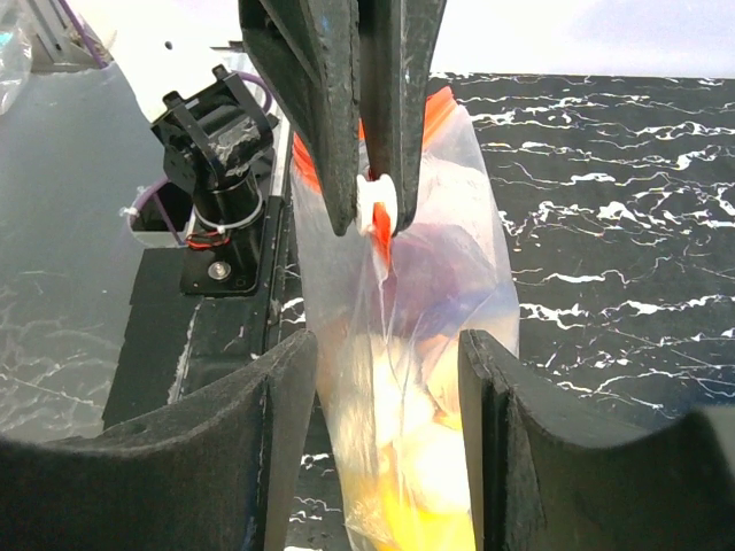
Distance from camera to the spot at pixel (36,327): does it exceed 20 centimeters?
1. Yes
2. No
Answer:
1. Yes
